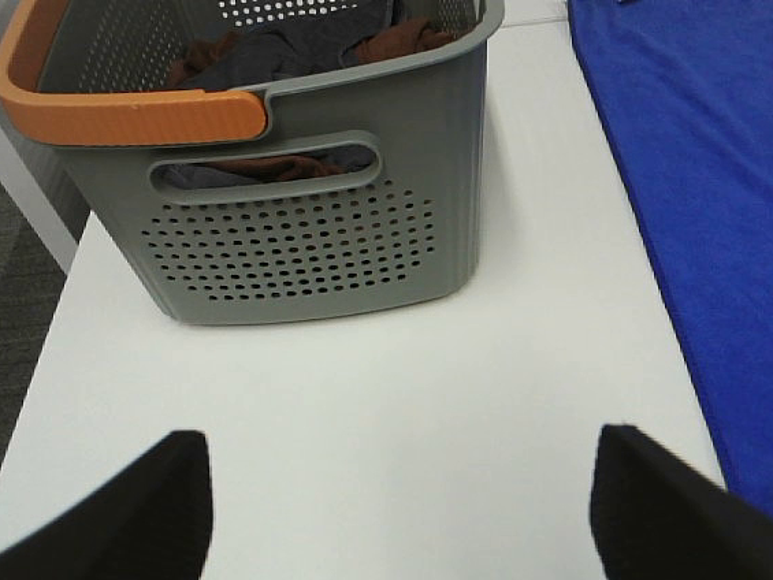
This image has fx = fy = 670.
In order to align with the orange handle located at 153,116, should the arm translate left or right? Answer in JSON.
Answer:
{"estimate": "left"}
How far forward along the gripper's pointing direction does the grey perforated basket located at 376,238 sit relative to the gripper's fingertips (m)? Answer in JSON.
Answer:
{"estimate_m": 0.288}
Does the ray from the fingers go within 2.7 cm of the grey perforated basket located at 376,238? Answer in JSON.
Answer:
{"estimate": false}
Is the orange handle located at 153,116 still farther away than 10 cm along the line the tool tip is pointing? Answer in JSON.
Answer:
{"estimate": true}
